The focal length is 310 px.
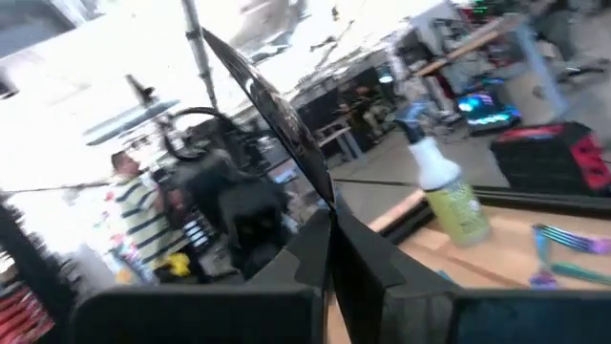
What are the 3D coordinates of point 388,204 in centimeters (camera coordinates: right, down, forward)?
(82.0, 34.5, 303.0)

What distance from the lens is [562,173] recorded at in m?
1.557

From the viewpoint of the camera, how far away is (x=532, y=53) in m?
2.682

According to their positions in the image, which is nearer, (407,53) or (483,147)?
(483,147)

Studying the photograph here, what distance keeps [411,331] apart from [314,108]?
519.1 cm

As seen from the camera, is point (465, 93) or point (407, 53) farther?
point (407, 53)

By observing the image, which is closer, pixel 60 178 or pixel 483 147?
pixel 483 147

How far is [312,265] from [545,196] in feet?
1.816

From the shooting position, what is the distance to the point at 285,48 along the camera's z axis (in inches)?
194.68

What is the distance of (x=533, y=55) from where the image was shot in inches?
105.88

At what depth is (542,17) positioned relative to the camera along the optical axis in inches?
113.22

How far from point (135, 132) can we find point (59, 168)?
1.014 metres

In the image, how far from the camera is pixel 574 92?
2.964 meters

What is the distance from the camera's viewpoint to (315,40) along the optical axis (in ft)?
16.062

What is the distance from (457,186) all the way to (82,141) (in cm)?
492.6

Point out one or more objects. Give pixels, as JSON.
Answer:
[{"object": "person", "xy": [135, 204]}]

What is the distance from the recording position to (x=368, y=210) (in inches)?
123.99

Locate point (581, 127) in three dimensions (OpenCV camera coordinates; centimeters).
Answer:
(132.5, -19.9, 146.9)
